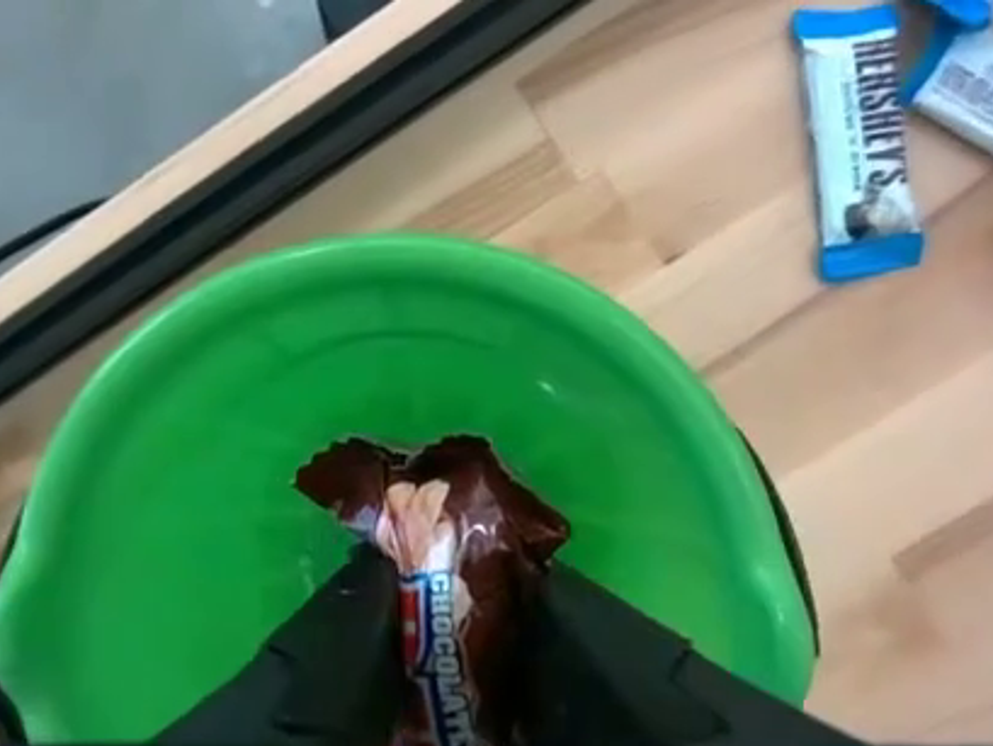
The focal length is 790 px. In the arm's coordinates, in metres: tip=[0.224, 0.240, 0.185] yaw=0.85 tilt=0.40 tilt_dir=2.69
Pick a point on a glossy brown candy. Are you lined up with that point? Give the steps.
Glossy brown candy: pixel (435, 572)
Going straight down, the gripper lands at: (455, 582)
Gap right in the picture ≈ -0.002 m
Gap up in the picture ≈ 0.004 m
Picture right, in the arm's axes = (cos(yaw), sin(yaw)) = (cos(0.85), sin(0.85)) = (0.660, 0.751)
Picture up, in the arm's axes = (-sin(yaw), cos(yaw)) = (-0.751, 0.660)
Move = gap right · picture right + gap up · picture up = -0.002 · (0.660, 0.751) + 0.004 · (-0.751, 0.660) = (-0.004, 0.001) m
Goal = tip + move = (0.224, 0.240) + (-0.004, 0.001) = (0.220, 0.241) m
Distance to move = √((-0.004)² + 0.001²) = 0.004 m
Lined up (within 0.02 m)? 0.004 < 0.02, so yes
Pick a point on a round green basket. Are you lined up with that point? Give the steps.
Round green basket: pixel (183, 462)
Going straight down, the gripper lands at: (455, 582)
Gap right in the picture ≈ -0.075 m
Gap up in the picture ≈ 0.017 m
Picture right, in the arm's axes = (cos(yaw), sin(yaw)) = (cos(0.85), sin(0.85)) = (0.660, 0.751)
Picture up, in the arm's axes = (-sin(yaw), cos(yaw)) = (-0.751, 0.660)
Move = gap right · picture right + gap up · picture up = -0.075 · (0.660, 0.751) + 0.017 · (-0.751, 0.660) = (-0.062, -0.045) m
Goal = tip + move = (0.224, 0.240) + (-0.062, -0.045) = (0.162, 0.195) m
Distance to move = √((-0.062)² + (-0.045)²) = 0.077 m
Lined up (within 0.02 m)? 0.077 ≥ 0.02, so no
